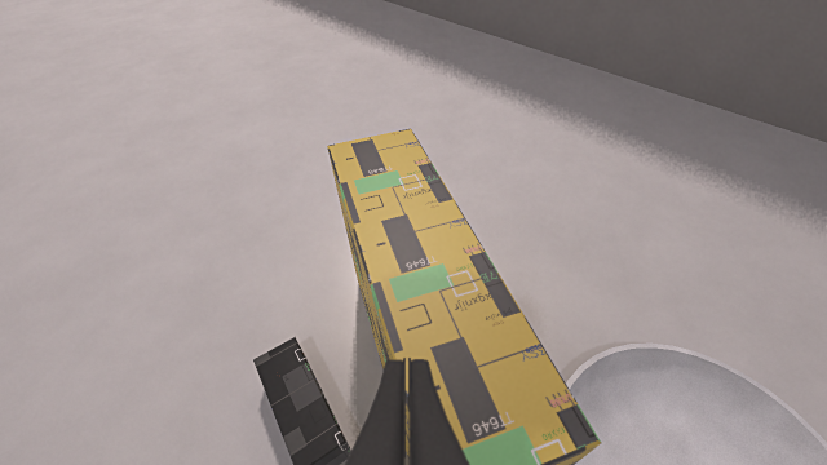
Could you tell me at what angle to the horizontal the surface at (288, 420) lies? 0 deg
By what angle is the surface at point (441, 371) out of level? 0 deg
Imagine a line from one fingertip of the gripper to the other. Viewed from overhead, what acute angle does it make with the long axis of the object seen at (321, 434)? 57 deg
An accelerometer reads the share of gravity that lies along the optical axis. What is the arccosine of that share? 43 deg
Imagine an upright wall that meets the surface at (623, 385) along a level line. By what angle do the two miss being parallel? 52 deg
